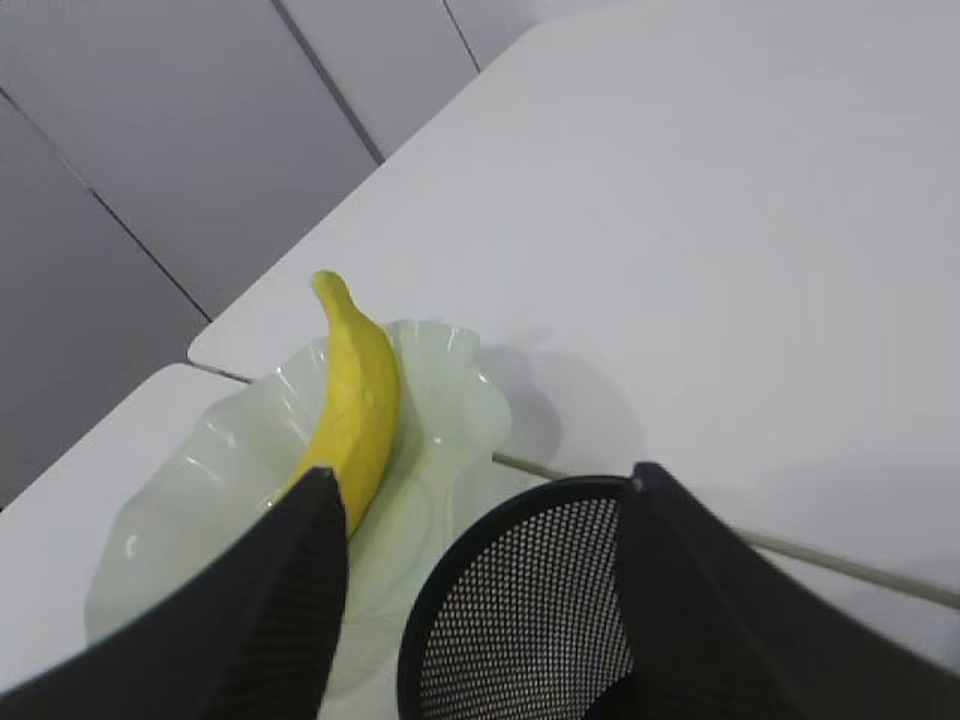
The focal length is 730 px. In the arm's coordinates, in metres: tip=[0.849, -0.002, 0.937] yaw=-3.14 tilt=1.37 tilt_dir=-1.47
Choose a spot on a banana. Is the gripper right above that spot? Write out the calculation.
Banana: at (357, 398)
Going straight down, the gripper lands: below the picture
Offset right in the picture: about -0.126 m
Offset up in the picture: about 0.204 m
Picture right, in the arm's axes = (cos(yaw), sin(yaw)) = (cos(-3.14), sin(-3.14)) = (-1.000, -0.002)
Picture up, in the arm's axes = (-sin(yaw), cos(yaw)) = (0.002, -1.000)
Move = offset right * picture right + offset up * picture up = -0.126 * (-1.000, -0.002) + 0.204 * (0.002, -1.000) = (0.126, -0.204) m
New position = tip + move = (0.849, -0.002) + (0.126, -0.204) = (0.975, -0.206) m
Length of the move = sqrt(0.126^2 + (-0.204)^2) = 0.240 m
Lined up (within 0.02 m)? 0.240 >= 0.02, so no
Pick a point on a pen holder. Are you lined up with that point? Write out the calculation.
Pen holder: at (525, 629)
Going straight down, the gripper lands: below the picture
Offset right in the picture: about -0.031 m
Offset up in the picture: about 0.034 m
Picture right, in the arm's axes = (cos(yaw), sin(yaw)) = (cos(-3.14), sin(-3.14)) = (-1.000, -0.002)
Picture up, in the arm's axes = (-sin(yaw), cos(yaw)) = (0.002, -1.000)
Move = offset right * picture right + offset up * picture up = -0.031 * (-1.000, -0.002) + 0.034 * (0.002, -1.000) = (0.031, -0.034) m
New position = tip + move = (0.849, -0.002) + (0.031, -0.034) = (0.880, -0.036) m
Length of the move = sqrt(0.031^2 + (-0.034)^2) = 0.046 m
Lined up (within 0.02 m)? 0.046 >= 0.02, so no
